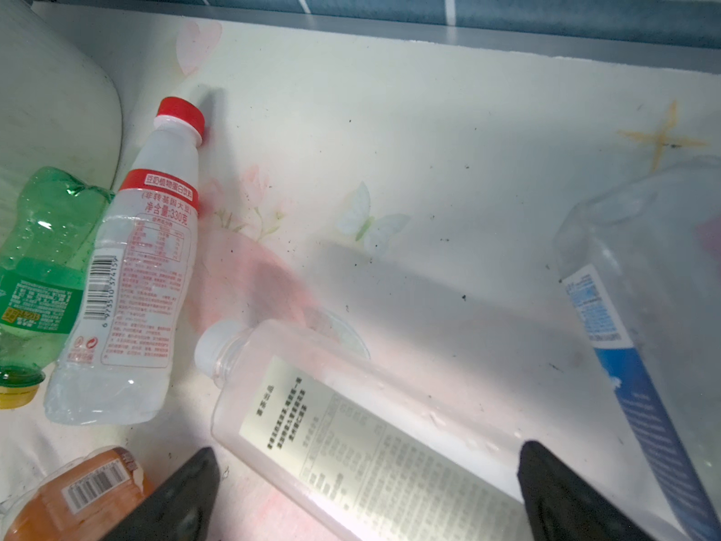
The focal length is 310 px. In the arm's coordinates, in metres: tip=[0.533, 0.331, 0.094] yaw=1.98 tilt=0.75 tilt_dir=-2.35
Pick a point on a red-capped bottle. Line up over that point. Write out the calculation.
Red-capped bottle: pixel (142, 264)
Going straight down, the gripper lands at: (376, 447)
Gap right in the image ~ -0.146 m
Gap up in the image ~ 0.080 m
Image right, in the arm's axes = (cos(yaw), sin(yaw)) = (cos(1.98), sin(1.98)) = (-0.398, 0.917)
Image up, in the arm's axes = (-sin(yaw), cos(yaw)) = (-0.917, -0.398)
Move = gap right * image right + gap up * image up = -0.146 * (-0.398, 0.917) + 0.080 * (-0.917, -0.398) = (-0.015, -0.166) m
Goal = tip + move = (0.533, 0.331) + (-0.015, -0.166) = (0.518, 0.165) m
Distance to move = sqrt((-0.015)**2 + (-0.166)**2) = 0.167 m
Lined up before the move (within 0.02 m)? 0.167 >= 0.02, so no
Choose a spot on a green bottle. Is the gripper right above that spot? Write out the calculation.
Green bottle: pixel (33, 283)
Going straight down, the gripper lands at: (376, 447)
Gap right in the image ~ -0.232 m
Gap up in the image ~ 0.075 m
Image right, in the arm's axes = (cos(yaw), sin(yaw)) = (cos(1.98), sin(1.98)) = (-0.398, 0.917)
Image up, in the arm's axes = (-sin(yaw), cos(yaw)) = (-0.917, -0.398)
Move = gap right * image right + gap up * image up = -0.232 * (-0.398, 0.917) + 0.075 * (-0.917, -0.398) = (0.024, -0.243) m
Goal = tip + move = (0.533, 0.331) + (0.024, -0.243) = (0.557, 0.088) m
Distance to move = sqrt(0.024**2 + (-0.243)**2) = 0.244 m
Lined up (within 0.02 m)? 0.244 >= 0.02, so no
